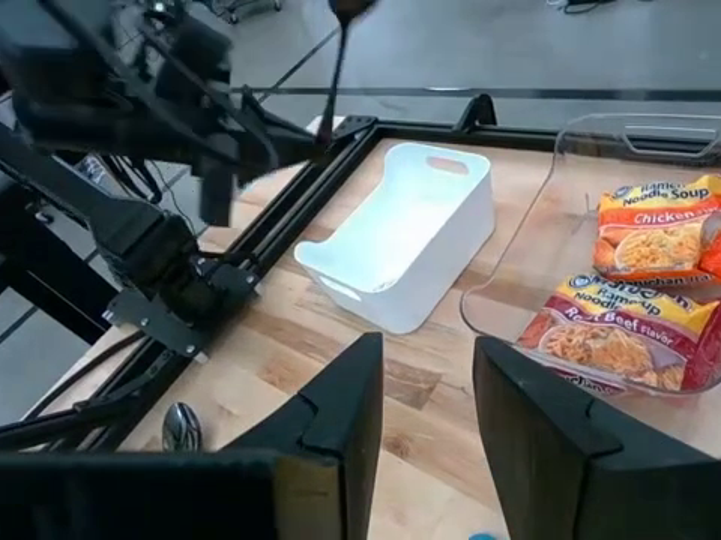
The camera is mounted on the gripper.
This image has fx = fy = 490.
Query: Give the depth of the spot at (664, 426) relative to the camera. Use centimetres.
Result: 34.4 centimetres
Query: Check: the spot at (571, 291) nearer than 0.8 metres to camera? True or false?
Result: true
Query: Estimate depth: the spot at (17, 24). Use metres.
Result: 0.270 metres
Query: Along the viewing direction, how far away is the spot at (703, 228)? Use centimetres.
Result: 38.2 centimetres
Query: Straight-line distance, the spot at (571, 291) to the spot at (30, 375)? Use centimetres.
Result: 248.3 centimetres
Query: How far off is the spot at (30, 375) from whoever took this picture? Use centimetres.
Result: 221.7 centimetres
